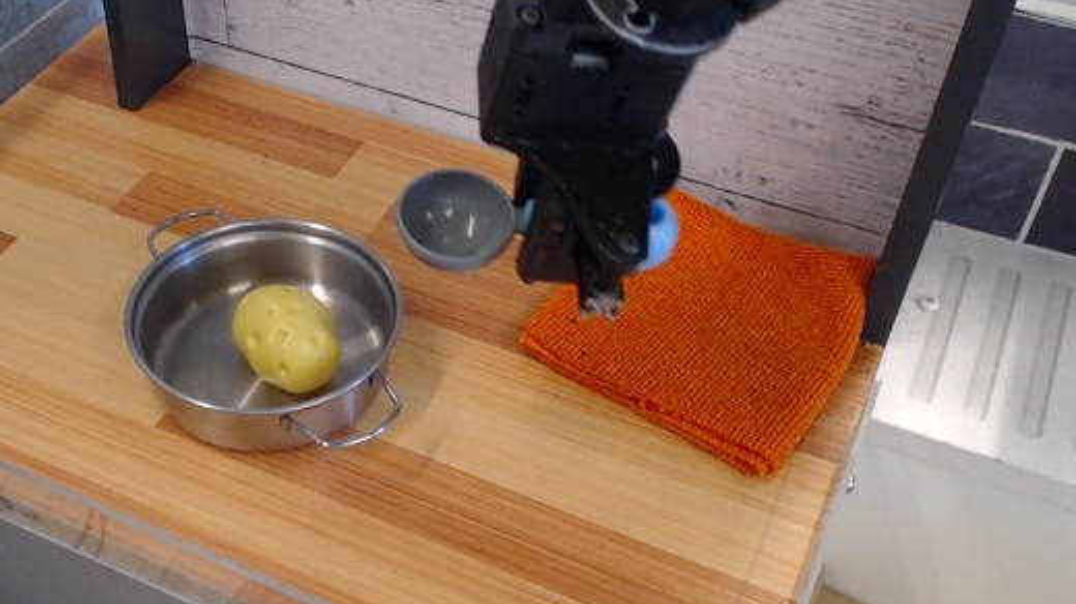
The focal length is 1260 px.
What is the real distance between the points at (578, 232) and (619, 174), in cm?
2.5
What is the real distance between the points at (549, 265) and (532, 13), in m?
0.100
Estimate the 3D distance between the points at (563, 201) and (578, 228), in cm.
1.0
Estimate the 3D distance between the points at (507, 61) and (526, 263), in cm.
8.1
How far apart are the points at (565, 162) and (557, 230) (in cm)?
2.5
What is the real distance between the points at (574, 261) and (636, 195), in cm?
5.5
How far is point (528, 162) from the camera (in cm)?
38.1
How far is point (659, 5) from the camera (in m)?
0.287
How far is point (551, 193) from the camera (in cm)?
34.1
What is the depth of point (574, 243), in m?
0.350
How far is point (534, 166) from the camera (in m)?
0.383
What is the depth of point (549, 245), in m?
0.351
